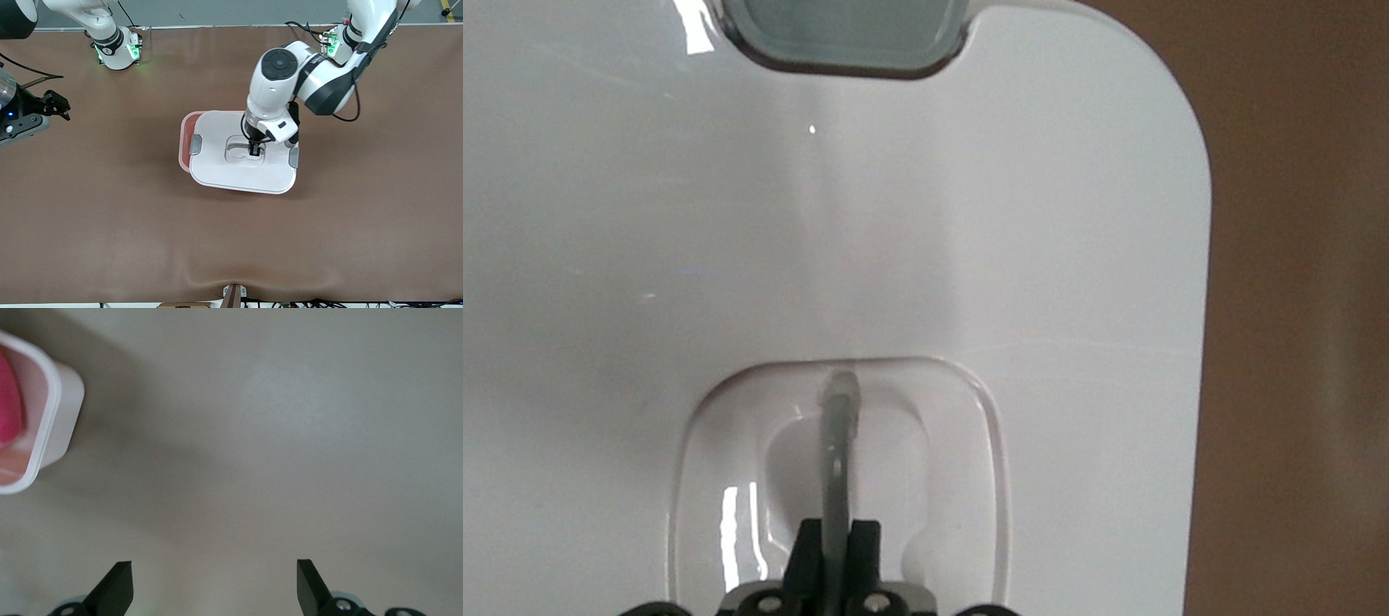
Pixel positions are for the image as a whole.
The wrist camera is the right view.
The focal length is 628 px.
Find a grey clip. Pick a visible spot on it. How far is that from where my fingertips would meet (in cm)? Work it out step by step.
Where the fingertips would meet: pixel (838, 578), depth ≈ 16.4 cm
Grey clip: pixel (842, 12), depth ≈ 14.5 cm
Forward = object depth - fingertip depth = 14.5 - 16.4 = -1.9 cm
Right of the fingertips ≈ 0.2 cm
Down from the fingertips ≈ -13.9 cm
Distance = √(forward² + right² + down²) = √((-1.9)² + 0.2² + (-13.9)²) = 14.0 cm
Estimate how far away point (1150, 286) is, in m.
0.18
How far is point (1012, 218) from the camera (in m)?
0.17
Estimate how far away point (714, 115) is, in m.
0.15
